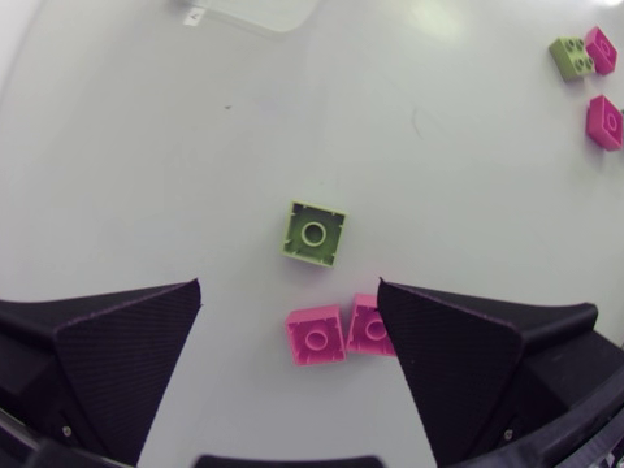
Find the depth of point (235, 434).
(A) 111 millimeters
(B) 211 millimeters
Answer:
(B) 211 millimeters
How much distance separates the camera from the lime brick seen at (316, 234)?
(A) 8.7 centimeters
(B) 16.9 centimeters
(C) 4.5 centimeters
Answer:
(B) 16.9 centimeters
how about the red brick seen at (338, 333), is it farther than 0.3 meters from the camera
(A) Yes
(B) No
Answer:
(B) No
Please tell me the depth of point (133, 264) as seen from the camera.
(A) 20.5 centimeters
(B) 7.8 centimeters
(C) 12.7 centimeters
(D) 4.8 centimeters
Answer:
(A) 20.5 centimeters
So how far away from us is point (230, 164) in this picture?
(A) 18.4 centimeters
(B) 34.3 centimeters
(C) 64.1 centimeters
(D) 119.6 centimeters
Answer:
(A) 18.4 centimeters
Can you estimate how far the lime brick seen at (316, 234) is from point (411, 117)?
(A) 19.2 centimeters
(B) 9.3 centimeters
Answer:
(B) 9.3 centimeters
